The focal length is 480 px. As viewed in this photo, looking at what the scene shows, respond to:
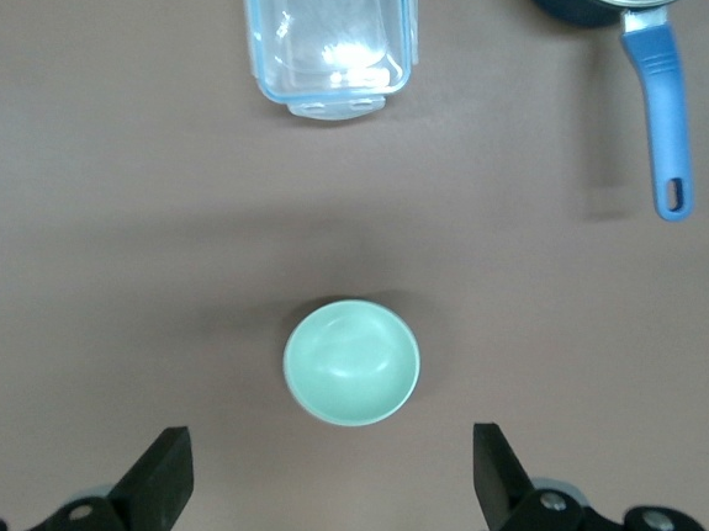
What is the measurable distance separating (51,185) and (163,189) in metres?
0.12

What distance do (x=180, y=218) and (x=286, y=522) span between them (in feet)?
1.26

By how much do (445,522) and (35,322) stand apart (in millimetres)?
530

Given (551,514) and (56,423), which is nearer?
(551,514)

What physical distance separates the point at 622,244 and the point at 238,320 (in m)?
0.42

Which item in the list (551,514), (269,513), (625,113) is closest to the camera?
(551,514)

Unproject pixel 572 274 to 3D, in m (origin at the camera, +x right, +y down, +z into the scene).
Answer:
(0.235, 0.009, 0.508)

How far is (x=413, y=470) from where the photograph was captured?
56.0 centimetres

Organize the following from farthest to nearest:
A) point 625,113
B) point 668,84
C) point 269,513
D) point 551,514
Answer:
point 269,513 → point 625,113 → point 668,84 → point 551,514

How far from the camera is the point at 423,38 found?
461 millimetres

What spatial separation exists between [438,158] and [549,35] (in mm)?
159

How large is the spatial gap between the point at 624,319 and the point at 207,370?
467mm

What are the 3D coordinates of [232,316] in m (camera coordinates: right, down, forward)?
(-0.134, 0.055, 0.527)

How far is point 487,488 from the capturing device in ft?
0.43

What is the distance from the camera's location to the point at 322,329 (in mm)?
516

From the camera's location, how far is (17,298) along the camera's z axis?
53.0 centimetres

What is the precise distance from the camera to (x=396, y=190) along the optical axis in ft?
1.62

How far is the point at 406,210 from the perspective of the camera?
19.60 inches

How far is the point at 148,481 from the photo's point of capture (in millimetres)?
121

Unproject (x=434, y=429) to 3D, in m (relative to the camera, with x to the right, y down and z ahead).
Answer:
(0.093, 0.189, 0.549)

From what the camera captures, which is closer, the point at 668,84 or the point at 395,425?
the point at 668,84

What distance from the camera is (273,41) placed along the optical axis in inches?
16.25

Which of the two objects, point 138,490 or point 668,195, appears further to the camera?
point 668,195
